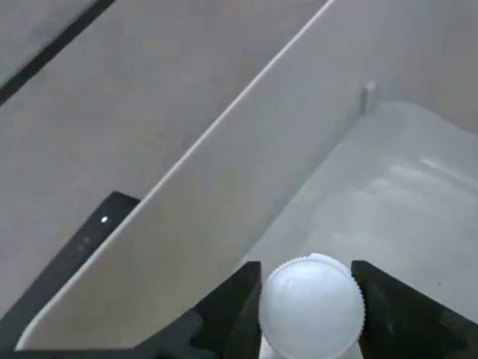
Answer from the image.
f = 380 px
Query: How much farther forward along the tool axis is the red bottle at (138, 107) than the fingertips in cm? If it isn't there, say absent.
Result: absent
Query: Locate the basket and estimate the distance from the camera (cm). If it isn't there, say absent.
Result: (462, 234), 16.4 centimetres
